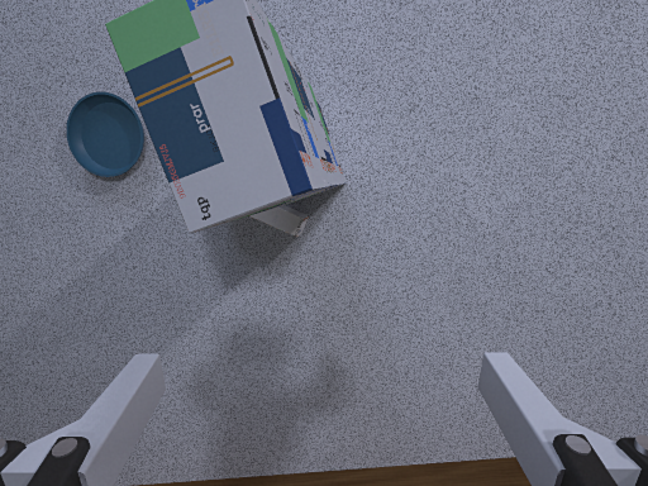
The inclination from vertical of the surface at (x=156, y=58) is 90°.
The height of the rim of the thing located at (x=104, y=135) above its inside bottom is 0.012 metres.
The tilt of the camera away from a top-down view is 12°.
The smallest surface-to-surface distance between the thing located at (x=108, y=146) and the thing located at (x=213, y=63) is 0.135 metres.
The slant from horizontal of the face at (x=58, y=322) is 0°.
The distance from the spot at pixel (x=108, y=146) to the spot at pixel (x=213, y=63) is 0.350 metres.
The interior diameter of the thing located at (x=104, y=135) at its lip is 0.090 metres.
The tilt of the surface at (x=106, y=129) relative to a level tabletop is 0°.
